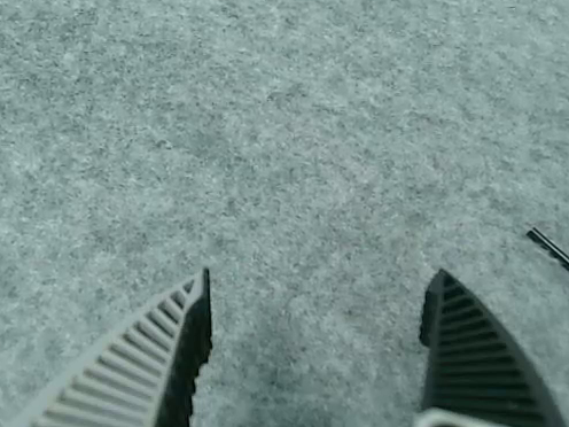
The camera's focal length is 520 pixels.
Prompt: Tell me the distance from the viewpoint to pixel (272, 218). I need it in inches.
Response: 7.9

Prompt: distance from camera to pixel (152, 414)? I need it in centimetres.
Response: 8.1

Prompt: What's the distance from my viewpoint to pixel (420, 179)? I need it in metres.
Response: 0.222

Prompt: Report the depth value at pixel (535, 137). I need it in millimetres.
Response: 247

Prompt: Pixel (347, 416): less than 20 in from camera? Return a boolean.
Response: true

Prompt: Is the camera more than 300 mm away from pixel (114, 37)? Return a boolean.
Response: false

